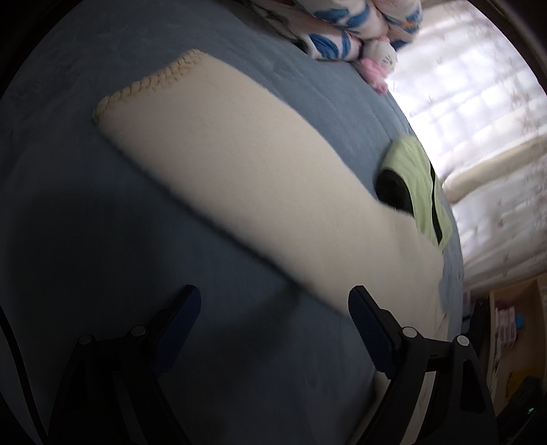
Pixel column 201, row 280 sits 10.4 centimetres from the camera.
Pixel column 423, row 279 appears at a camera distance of 28.1 centimetres.
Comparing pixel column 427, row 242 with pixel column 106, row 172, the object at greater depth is pixel column 427, row 242.
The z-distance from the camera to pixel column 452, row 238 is 77.1 centimetres.
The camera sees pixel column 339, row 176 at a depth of 20.7 centimetres.
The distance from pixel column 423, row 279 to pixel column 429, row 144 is 109.1 centimetres.
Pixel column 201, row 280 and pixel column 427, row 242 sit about 40.0 centimetres from each other.
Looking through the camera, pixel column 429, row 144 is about 90.3 centimetres away.
